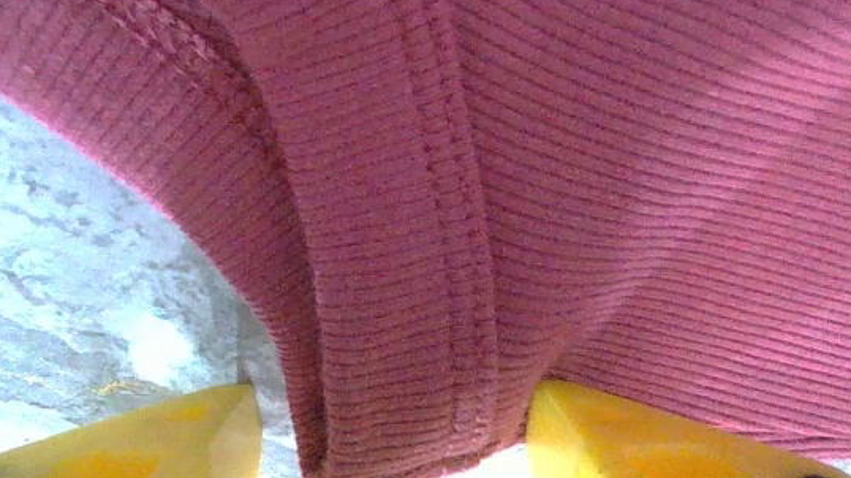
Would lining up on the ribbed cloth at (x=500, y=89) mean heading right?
yes

